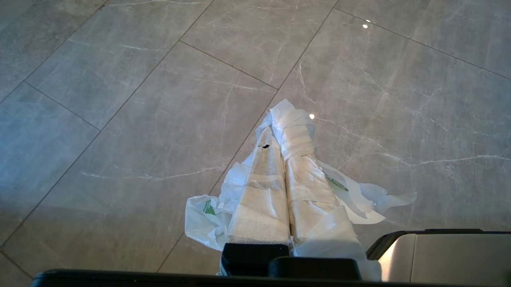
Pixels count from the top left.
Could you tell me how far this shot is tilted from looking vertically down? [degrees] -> 21
